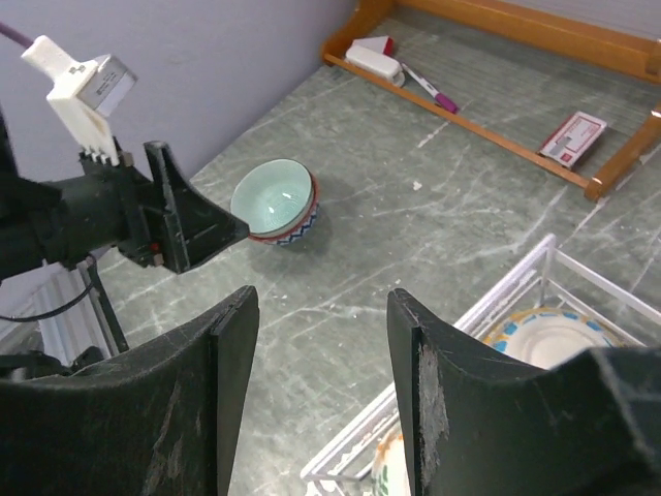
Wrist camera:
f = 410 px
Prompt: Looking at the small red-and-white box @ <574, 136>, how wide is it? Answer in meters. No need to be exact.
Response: Somewhere near 0.04m.

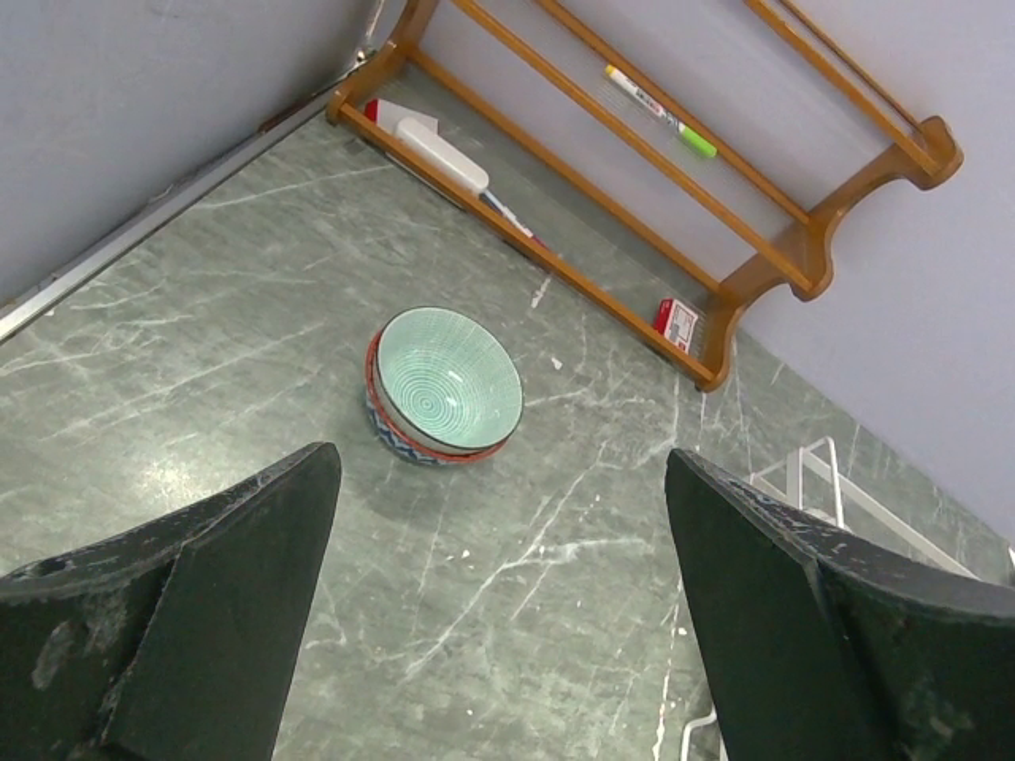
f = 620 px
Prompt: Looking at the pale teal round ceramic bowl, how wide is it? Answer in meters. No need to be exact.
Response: Somewhere near 0.10m.

